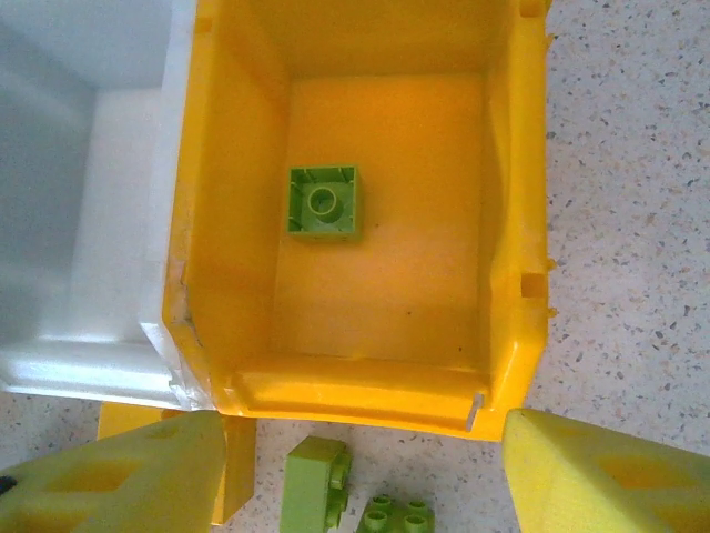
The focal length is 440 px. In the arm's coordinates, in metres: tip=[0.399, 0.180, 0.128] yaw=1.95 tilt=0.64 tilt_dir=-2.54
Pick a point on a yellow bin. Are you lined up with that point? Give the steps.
Yellow bin: pixel (407, 324)
Where the gripper would land if it went straight down: (394, 394)
Offset right in the picture ≈ 0.003 m
Offset up in the picture ≈ 0.028 m
Picture right, in the arm's axes = (cos(yaw), sin(yaw)) = (cos(1.95), sin(1.95)) = (-0.370, 0.929)
Picture up, in the arm's axes = (-sin(yaw), cos(yaw)) = (-0.929, -0.370)
Move = offset right · picture right + offset up · picture up = 0.003 · (-0.370, 0.929) + 0.028 · (-0.929, -0.370) = (-0.027, -0.008) m
Target = tip + move = (0.399, 0.180) + (-0.027, -0.008) = (0.372, 0.172) m
Length of the move = √((-0.027)² + (-0.008)²) = 0.028 m
Lined up (within 0.02 m)? 0.028 ≥ 0.02, so no
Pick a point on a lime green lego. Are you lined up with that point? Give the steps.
Lime green lego: pixel (383, 516)
Where the gripper would land if it went straight down: (394, 394)
Offset right in the picture ≈ -0.007 m
Offset up in the picture ≈ -0.053 m
Picture right, in the arm's axes = (cos(yaw), sin(yaw)) = (cos(1.95), sin(1.95)) = (-0.370, 0.929)
Picture up, in the arm's axes = (-sin(yaw), cos(yaw)) = (-0.929, -0.370)
Move = offset right · picture right + offset up · picture up = -0.007 · (-0.370, 0.929) + (-0.053) · (-0.929, -0.370) = (0.052, 0.013) m
Target = tip + move = (0.399, 0.180) + (0.052, 0.013) = (0.451, 0.193) m
Length of the move = √(0.052² + 0.013²) = 0.054 m
Lined up (within 0.02 m)? 0.054 ≥ 0.02, so no
